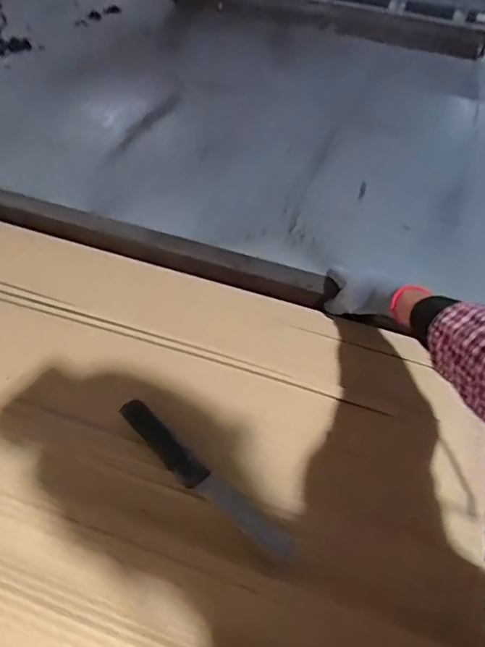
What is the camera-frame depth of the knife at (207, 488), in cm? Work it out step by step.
Edges: (121, 406), (287, 557)
Actual size across the line of sight ≈ 23.2 cm
Apparent size = √((287 - 121)² + (557 - 406)²) = 224 px
Focal length ≈ 510 px
Distance from the camera = focal length · actual size / apparent size = 510 · 23.2 / 224 = 52.8 cm
